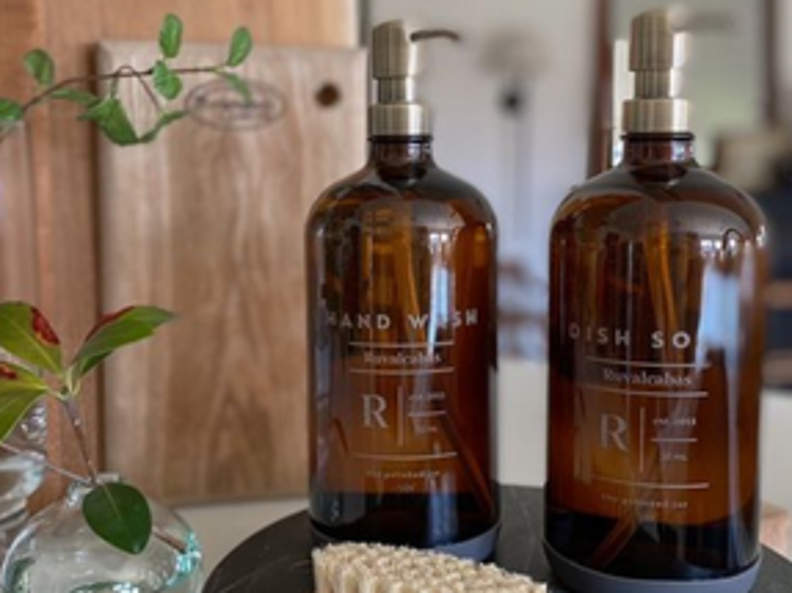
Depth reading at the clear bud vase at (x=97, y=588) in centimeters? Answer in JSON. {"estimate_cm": 69.3}
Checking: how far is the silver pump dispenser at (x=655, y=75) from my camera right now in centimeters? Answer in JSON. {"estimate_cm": 66.6}
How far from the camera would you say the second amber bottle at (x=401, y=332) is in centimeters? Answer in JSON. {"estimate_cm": 71.0}
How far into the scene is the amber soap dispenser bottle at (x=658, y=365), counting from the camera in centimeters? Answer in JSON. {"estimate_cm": 65.7}
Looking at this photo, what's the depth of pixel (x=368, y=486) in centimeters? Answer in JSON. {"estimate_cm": 72.2}
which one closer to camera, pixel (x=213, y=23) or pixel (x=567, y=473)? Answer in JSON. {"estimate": "pixel (x=567, y=473)"}
